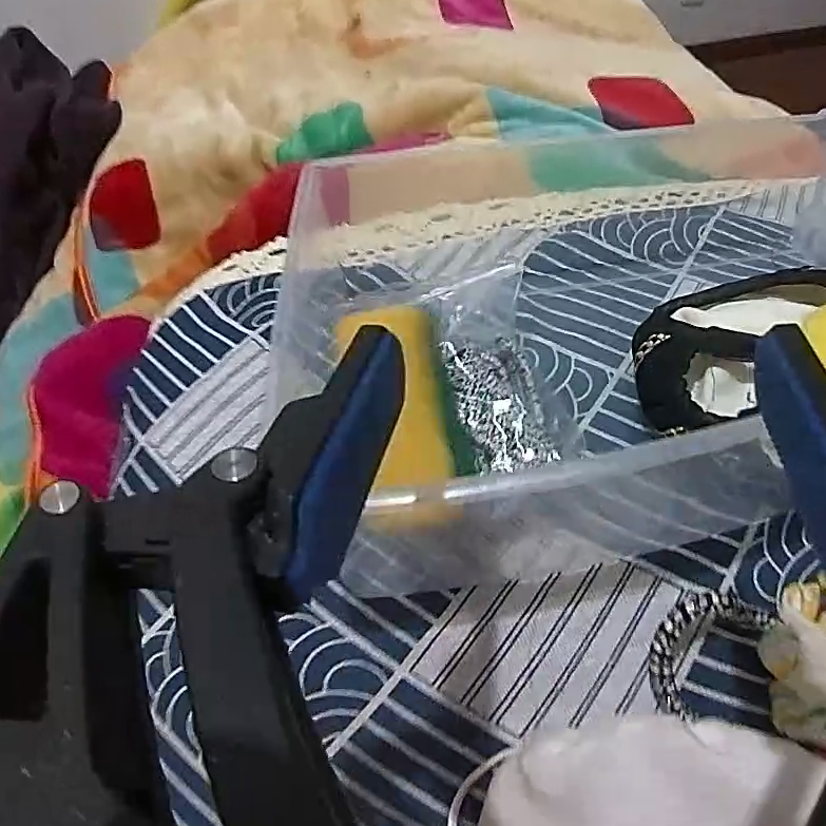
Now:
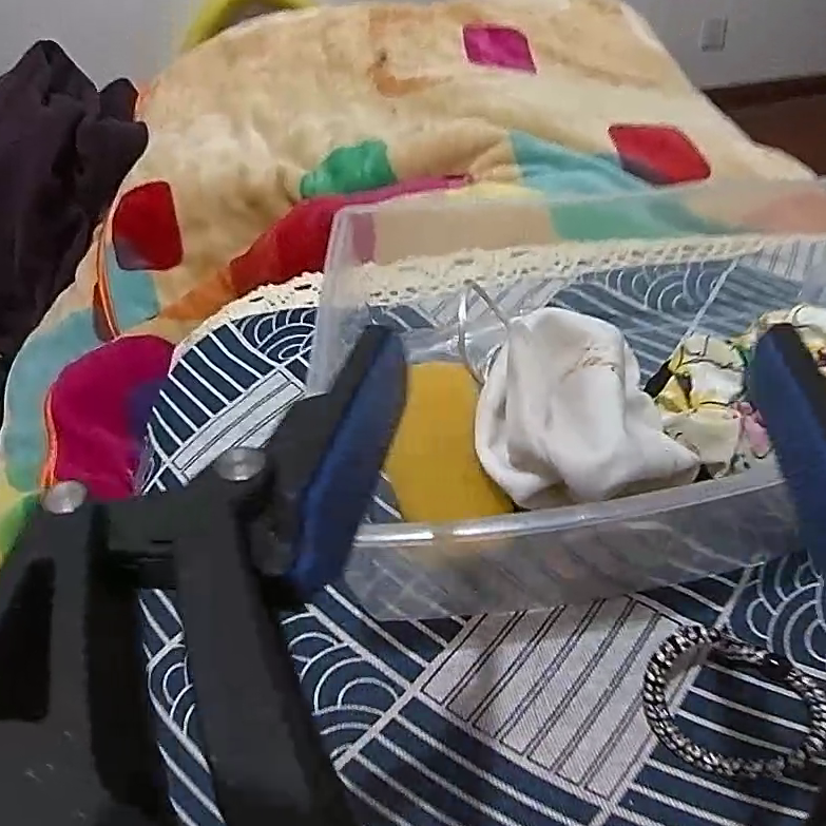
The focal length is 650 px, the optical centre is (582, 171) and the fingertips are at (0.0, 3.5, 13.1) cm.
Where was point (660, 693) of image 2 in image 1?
[668, 666]
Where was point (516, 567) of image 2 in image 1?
[504, 532]
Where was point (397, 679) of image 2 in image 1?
[384, 661]
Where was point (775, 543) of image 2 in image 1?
[779, 498]
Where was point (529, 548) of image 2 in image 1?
[517, 511]
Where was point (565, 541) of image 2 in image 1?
[556, 503]
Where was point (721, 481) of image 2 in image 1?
[717, 431]
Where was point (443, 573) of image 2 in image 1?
[428, 542]
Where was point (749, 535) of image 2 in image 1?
[751, 490]
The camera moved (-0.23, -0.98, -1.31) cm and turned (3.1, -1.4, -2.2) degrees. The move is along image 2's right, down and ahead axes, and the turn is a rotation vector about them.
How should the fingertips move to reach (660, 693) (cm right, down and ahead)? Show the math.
In image 1: (668, 666)
Lens distortion: too large to triangulate
Depth ≈ 15.5 cm
Right of the camera ≈ 2.5 cm
Down from the camera ≈ 16.5 cm
Offset = (right, down, depth) - fingertips = (2.5, 16.5, 15.5) - (0.0, 3.5, 13.1) = (2.5, 13.0, 2.4) cm
Between the fingers? no
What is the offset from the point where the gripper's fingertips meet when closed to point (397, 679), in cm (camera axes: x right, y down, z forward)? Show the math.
In image 1: (384, 661)
Lens distortion: too large to triangulate
Depth ≈ 15.5 cm
Right of the camera ≈ -6.0 cm
Down from the camera ≈ 16.4 cm
Offset = (right, down, depth) - fingertips = (-6.0, 16.4, 15.5) - (0.0, 3.5, 13.1) = (-6.0, 12.9, 2.4) cm
Between the fingers? no
